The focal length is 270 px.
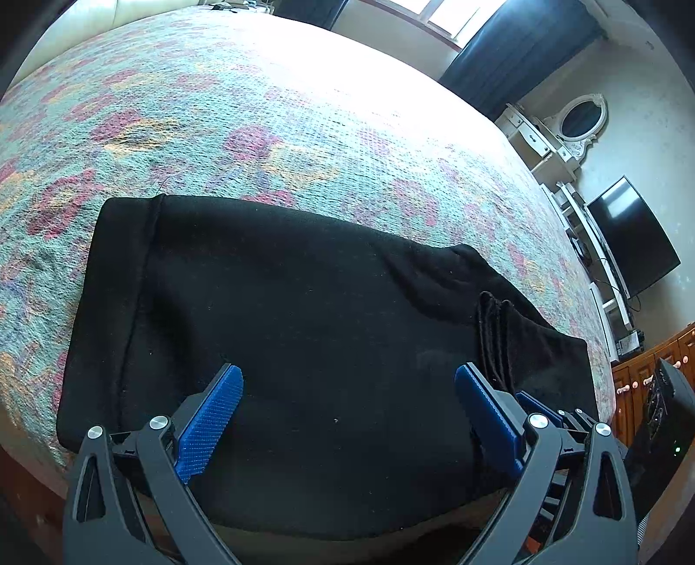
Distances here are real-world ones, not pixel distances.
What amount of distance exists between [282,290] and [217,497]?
0.421ft

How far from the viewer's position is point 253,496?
99 millimetres

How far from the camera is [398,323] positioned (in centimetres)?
19.2

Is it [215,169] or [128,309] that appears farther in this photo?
[215,169]

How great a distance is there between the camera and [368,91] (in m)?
0.45

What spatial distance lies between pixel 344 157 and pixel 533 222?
21.61 inches

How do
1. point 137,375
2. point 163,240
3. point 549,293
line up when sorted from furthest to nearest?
point 549,293, point 163,240, point 137,375

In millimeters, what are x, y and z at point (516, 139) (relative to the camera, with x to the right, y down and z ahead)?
(1807, -1596, 2091)

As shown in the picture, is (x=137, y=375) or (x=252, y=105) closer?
(x=137, y=375)

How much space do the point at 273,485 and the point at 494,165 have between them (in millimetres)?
816

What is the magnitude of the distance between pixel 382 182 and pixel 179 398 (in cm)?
28.0

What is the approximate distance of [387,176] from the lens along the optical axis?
29.7 centimetres

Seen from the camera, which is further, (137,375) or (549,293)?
(549,293)

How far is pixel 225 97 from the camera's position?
0.24 meters

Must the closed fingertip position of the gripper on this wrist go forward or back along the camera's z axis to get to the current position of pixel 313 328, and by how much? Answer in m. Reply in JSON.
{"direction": "forward", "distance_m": 0.029}

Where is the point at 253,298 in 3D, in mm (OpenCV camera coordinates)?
(-56, 5, 151)

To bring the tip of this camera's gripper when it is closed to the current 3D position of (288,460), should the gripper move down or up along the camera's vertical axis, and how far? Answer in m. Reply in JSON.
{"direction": "down", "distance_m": 0.056}

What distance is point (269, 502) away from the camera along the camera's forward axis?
10.1 cm

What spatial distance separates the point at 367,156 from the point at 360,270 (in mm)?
184

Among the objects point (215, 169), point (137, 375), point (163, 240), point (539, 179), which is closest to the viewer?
point (137, 375)

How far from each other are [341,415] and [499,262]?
317 mm

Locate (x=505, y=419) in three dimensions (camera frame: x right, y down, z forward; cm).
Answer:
(5.0, 4.1, 6.6)

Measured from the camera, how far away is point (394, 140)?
0.36 meters

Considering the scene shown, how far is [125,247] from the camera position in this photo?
12.0 cm

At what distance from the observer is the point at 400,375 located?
172mm

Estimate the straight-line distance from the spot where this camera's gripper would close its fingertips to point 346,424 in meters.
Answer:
0.04

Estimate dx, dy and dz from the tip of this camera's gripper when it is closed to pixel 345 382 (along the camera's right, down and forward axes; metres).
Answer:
(0.000, 0.021, 0.023)
